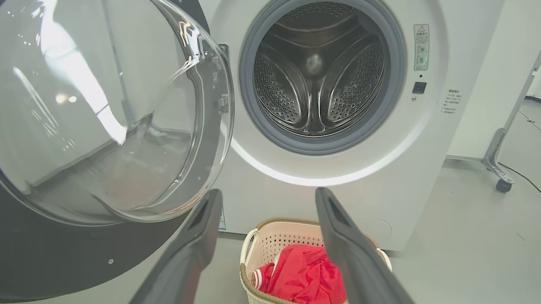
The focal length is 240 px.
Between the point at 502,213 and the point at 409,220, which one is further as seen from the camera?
the point at 502,213

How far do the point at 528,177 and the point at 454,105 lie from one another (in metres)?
1.114

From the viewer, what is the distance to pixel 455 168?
1174mm

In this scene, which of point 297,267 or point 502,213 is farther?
point 502,213

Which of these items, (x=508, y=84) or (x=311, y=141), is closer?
(x=311, y=141)

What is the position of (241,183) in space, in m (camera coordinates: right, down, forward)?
(-0.078, 0.085, 0.641)

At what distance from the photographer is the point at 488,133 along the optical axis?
1.110 m

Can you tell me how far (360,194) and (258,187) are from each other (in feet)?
0.885

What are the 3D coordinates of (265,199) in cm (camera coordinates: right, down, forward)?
(-1.4, 13.4, 66.3)

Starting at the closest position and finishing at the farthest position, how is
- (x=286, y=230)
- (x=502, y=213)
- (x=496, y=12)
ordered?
1. (x=496, y=12)
2. (x=286, y=230)
3. (x=502, y=213)

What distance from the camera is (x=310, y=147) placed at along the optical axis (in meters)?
0.586

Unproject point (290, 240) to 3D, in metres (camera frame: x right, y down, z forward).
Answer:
(0.055, 0.238, 0.626)

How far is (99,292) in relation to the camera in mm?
442

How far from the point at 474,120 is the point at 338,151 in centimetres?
95.9

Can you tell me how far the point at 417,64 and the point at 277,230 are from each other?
0.486 meters

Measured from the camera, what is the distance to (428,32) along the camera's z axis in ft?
1.470

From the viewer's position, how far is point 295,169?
2.007 feet

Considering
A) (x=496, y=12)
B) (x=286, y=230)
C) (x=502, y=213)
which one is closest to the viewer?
(x=496, y=12)

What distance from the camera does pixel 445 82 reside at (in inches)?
18.61

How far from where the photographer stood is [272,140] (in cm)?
59.1

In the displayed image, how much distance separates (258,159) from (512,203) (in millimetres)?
1129

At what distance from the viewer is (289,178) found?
2.054 ft

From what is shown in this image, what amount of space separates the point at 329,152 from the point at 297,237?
240 mm
